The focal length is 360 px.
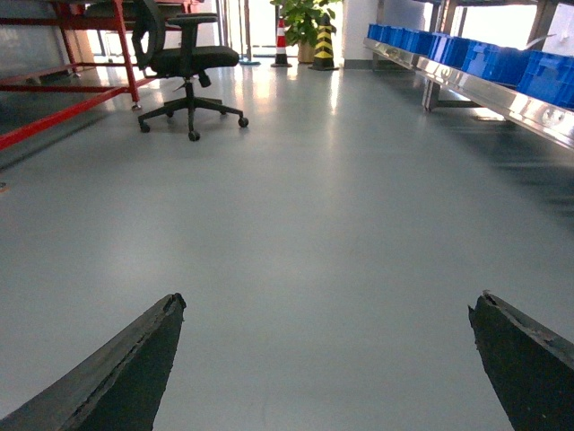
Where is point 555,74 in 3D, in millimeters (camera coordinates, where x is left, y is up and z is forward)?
(-938, 533, 1276)

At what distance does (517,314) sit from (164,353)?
8.7 centimetres

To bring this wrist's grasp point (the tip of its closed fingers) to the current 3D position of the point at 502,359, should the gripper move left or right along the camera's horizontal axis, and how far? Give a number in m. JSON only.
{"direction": "right", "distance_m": 0.041}

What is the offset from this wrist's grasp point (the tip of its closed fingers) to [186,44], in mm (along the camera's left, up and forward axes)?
(561, 948, 1750)

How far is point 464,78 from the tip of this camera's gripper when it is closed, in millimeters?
2024

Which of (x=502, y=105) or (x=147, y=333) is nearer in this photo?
(x=147, y=333)

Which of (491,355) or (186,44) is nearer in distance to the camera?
(491,355)

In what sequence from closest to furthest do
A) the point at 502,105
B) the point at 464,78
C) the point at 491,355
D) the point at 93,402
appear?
the point at 93,402, the point at 491,355, the point at 502,105, the point at 464,78

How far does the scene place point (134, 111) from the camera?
2.583 meters

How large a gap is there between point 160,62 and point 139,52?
17.4cm

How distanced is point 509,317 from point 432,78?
238.7 cm

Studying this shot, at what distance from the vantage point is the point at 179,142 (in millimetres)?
2002

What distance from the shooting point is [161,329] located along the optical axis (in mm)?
88

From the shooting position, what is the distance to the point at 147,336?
82 millimetres

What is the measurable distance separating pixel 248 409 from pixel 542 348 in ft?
2.321

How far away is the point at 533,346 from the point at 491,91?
1777mm

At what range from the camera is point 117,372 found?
7.3cm

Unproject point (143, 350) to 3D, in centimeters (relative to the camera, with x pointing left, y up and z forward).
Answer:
(3.4, -2.9, 8.1)

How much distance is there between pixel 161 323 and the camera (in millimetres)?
88

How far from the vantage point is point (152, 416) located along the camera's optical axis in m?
0.087

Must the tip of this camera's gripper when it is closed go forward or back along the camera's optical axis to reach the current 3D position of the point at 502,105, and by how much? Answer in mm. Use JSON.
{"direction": "forward", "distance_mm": 1361}

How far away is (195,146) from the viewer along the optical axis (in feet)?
6.380

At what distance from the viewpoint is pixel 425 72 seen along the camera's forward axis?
2267 millimetres

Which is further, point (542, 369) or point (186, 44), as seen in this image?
point (186, 44)

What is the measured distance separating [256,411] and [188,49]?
69.94 inches

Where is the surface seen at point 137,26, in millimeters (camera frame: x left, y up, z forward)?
(819, 1039, 1886)

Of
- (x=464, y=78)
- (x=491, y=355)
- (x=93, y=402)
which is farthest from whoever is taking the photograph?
(x=464, y=78)
